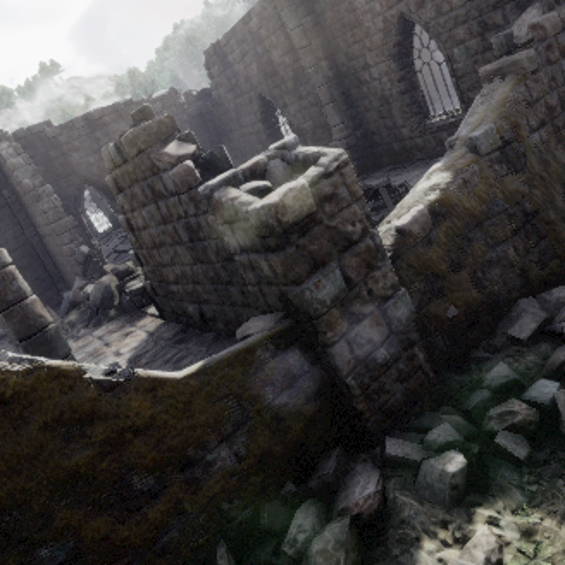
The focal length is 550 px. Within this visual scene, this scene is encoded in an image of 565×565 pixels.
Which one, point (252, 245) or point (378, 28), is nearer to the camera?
point (252, 245)

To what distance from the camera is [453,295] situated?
26.1 feet

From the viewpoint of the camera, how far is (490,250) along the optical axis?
8.52 metres

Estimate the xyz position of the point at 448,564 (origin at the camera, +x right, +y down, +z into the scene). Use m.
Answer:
(1.52, 2.57, 5.08)

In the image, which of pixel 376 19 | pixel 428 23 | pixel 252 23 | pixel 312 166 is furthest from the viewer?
pixel 252 23

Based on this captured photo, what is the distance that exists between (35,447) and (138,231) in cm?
648

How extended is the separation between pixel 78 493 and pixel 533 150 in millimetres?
8257

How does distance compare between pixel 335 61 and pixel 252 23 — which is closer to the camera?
pixel 335 61

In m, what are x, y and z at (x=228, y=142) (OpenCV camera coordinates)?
(-2.61, -6.82, 26.58)

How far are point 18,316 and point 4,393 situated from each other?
293cm

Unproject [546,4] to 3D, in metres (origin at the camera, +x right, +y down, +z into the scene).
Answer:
(4.48, -4.72, 9.15)

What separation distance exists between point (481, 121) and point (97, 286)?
12.1 metres

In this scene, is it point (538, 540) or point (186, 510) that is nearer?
point (538, 540)

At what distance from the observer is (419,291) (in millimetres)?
7723

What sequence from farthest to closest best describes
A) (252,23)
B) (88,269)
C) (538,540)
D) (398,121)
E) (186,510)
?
(252,23)
(88,269)
(398,121)
(186,510)
(538,540)

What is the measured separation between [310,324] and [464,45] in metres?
11.0

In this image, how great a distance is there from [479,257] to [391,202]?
14.4ft

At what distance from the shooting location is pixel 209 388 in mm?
6103

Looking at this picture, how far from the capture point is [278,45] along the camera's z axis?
19937 millimetres

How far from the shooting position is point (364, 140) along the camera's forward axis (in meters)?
18.9

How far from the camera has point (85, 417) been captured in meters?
5.48

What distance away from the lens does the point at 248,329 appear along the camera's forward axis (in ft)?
22.0

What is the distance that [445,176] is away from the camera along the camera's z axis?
27.1ft
